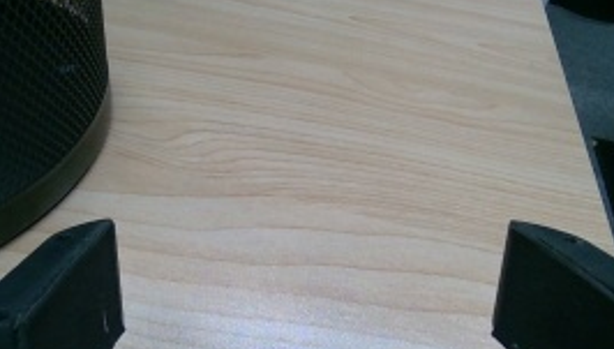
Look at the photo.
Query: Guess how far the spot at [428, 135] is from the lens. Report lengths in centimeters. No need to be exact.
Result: ~24 centimeters.
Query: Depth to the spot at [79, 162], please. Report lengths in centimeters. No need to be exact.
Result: ~18 centimeters.
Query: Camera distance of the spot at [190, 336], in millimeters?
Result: ~147 millimeters.
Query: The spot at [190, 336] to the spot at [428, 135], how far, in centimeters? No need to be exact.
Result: ~14 centimeters.
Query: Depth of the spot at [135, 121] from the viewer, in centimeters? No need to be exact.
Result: ~22 centimeters.
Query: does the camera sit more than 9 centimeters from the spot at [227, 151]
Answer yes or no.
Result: Yes.
